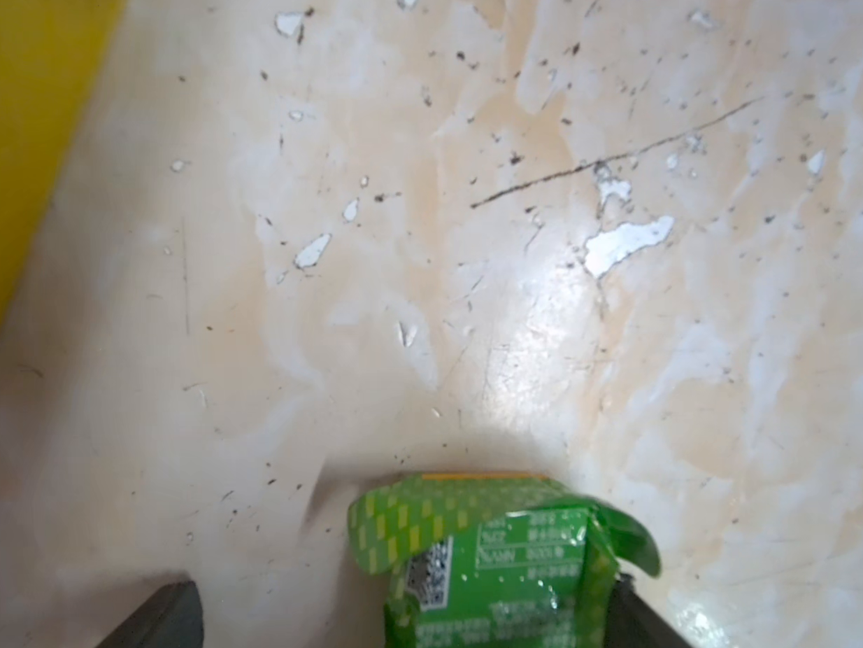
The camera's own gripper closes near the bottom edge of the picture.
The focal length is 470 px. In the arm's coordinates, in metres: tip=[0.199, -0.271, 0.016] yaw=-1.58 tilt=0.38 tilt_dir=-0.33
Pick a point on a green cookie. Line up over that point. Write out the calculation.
Green cookie: at (494, 632)
Where the gripper would land: (386, 610)
Offset right in the image ≈ 0.020 m
Offset up in the image ≈ 0.000 m
Image right, in the arm's axes = (cos(yaw), sin(yaw)) = (cos(-1.58), sin(-1.58)) = (-0.009, -1.000)
Image up, in the arm's axes = (-sin(yaw), cos(yaw)) = (1.000, -0.009)
Move = offset right × image right + offset up × image up = 0.020 × (-0.009, -1.000) + 0.000 × (1.000, -0.009) = (0.000, -0.020) m
Target = tip + move = (0.199, -0.271) + (0.000, -0.020) = (0.199, -0.291) m
Distance to move = √(0.000² + (-0.020)²) = 0.02000 m
Lined up before the move (within 0.02 m)? 0.02000 ≥ 0.02, so no
